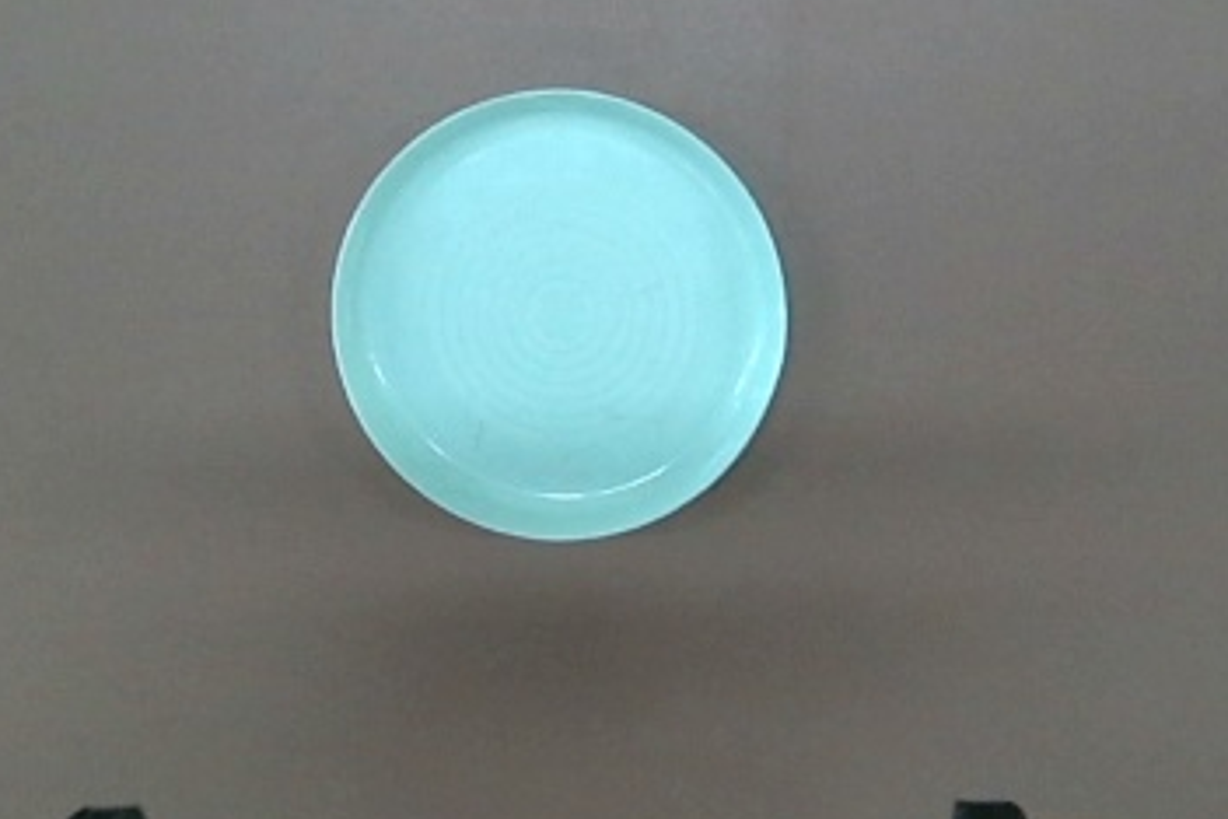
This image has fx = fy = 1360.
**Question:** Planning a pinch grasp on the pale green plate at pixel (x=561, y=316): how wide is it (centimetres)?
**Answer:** 18.6 centimetres

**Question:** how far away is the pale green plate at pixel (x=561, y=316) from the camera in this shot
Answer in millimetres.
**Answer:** 566 millimetres

